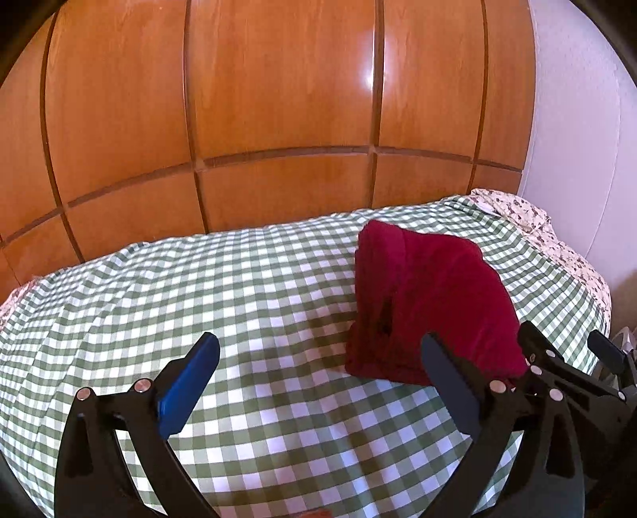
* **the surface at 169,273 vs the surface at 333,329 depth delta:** 7.5 cm
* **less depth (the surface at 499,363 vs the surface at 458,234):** The surface at 499,363
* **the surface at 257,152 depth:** 46.1 cm
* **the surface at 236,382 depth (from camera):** 22.4 cm
